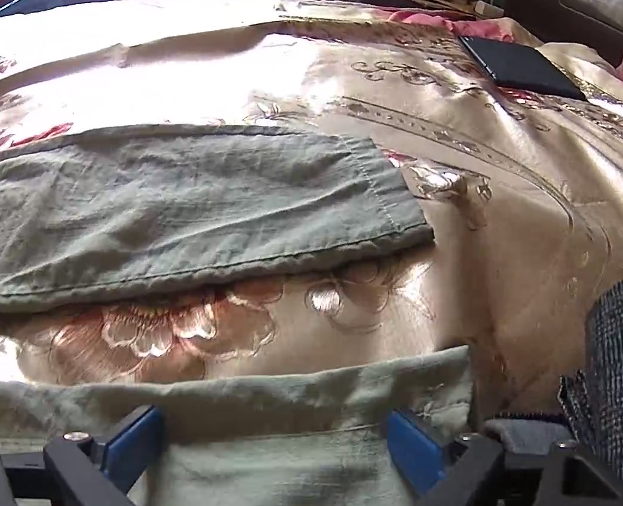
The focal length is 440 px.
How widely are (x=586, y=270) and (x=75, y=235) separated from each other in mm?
278

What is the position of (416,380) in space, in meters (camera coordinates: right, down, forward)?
(0.038, 0.045, 0.152)

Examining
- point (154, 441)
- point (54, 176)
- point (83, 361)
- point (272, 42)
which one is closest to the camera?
point (154, 441)

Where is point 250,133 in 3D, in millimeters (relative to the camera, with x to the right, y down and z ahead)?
(-39, -80, 288)

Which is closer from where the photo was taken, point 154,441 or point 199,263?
point 154,441

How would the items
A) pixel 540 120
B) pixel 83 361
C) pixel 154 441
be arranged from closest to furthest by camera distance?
pixel 154 441 < pixel 83 361 < pixel 540 120

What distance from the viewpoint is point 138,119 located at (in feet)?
1.00

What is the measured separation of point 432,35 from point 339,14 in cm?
20.4

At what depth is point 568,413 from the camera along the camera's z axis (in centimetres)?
14.3

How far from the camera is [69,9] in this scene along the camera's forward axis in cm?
73.7

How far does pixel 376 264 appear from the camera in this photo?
7.87 inches

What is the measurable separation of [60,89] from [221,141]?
21.4 centimetres

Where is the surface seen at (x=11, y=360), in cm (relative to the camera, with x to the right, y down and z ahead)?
(-11.9, 4.0, 14.5)

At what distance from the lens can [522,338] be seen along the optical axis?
183 millimetres

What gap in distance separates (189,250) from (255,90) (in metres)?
0.23

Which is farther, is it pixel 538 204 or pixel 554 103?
pixel 554 103

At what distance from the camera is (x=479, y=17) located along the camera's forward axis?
1124mm

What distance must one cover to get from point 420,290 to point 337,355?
4.7cm

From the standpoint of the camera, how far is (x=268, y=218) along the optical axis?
0.22 metres

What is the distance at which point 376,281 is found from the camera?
191mm

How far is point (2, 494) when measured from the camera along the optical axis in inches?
2.06

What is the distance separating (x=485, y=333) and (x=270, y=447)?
0.10 m

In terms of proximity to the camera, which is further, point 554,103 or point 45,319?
point 554,103
